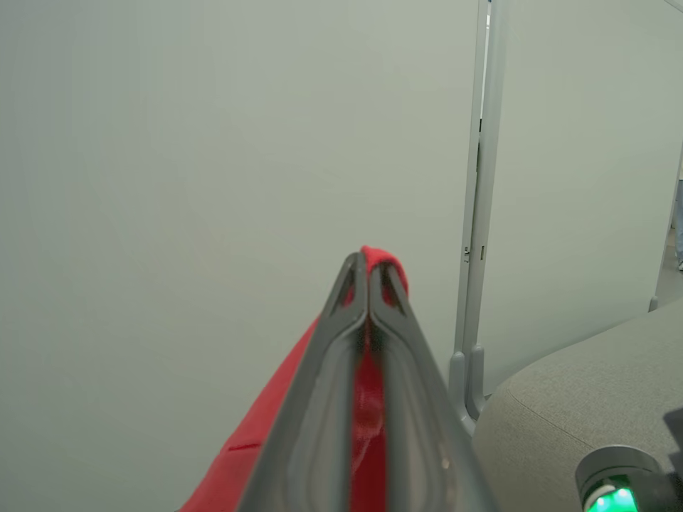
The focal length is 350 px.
Point (615, 390) is how far from the camera? No need to be exact.
49 centimetres

Who's farther from the camera here, point (553, 392) or point (578, 283)?
Point (578, 283)

Looking at this photo, is point (497, 76) or point (64, 217) farther from where the picture was taken?
Point (497, 76)

Compared with point (428, 66), is point (580, 312) farther from the camera?
Yes

how far is point (615, 390) from point (578, 283) in real life
No need to be exact.
61 centimetres

